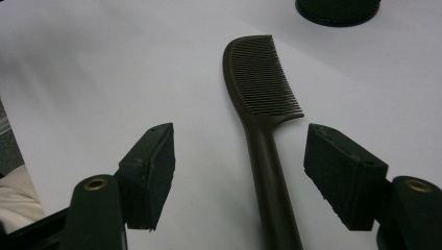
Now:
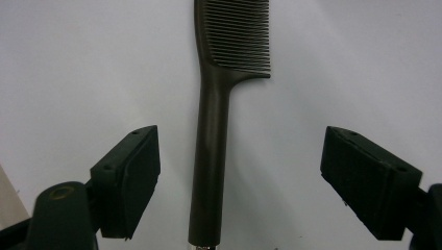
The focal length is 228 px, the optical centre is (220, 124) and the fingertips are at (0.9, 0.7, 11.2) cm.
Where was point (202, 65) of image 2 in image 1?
[241, 116]
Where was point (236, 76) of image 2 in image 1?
[274, 119]
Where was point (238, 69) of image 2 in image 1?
[273, 114]
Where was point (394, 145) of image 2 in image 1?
out of view
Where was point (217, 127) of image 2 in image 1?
[270, 160]
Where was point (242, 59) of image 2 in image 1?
[274, 107]
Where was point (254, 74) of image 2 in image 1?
[290, 116]
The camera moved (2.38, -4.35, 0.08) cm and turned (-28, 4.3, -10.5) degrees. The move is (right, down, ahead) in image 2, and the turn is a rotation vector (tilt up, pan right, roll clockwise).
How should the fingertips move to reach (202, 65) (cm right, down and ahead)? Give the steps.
In image 1: (241, 116)
Lens distortion: small
With the camera's turn undone = (241, 116) rotated by (28, -4.3, 10.5) degrees = (238, -3)
Disparity in y = -3 - 65 = -68 px
Pixels from centre = -3 - 124 = -127 px
Depth = (focal length * move down - pixels from centre * move ahead) / disparity = (228 * (-4.35) - (-127) * 0.08) / (-68) = (-991.8 - (-10.16)) / (-68) = -981.64 / (-68) = 14.4 cm
Right of the camera = (x - centre x) * depth / focal length = (202 - 220) * 14.4 / 228 = -1.1 cm
Down from the camera = (y - centre y) * depth / focal length = (65 - 124) * 14.4 / 228 = -3.7 cm
Offset = (right, down, depth) - fingertips = (-1.1, -3.7, 14.4) - (0.9, 0.7, 11.2) = (-2.0, -4.4, 3.2) cm
Between the fingers? no
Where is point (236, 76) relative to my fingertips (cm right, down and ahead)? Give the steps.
In image 1: (274, 119)
Lens distortion: small
With the camera's turn undone = (274, 119) rotated by (28, -4.3, 10.5) degrees = (273, 8)
Disparity in y = 8 - 76 = -68 px
Pixels from centre = 8 - 124 = -116 px
Depth = (focal length * move down - pixels from centre * move ahead) / disparity = (228 * (-4.35) - (-116) * 0.08) / (-68) = (-991.8 - (-9.28)) / (-68) = -982.52 / (-68) = 14.4 cm
Right of the camera = (x - centre x) * depth / focal length = (236 - 220) * 14.4 / 228 = 1.0 cm
Down from the camera = (y - centre y) * depth / focal length = (76 - 124) * 14.4 / 228 = -3.0 cm
Offset = (right, down, depth) - fingertips = (1.0, -3.0, 14.4) - (0.9, 0.7, 11.2) = (0.1, -3.7, 3.2) cm
Between the fingers? no
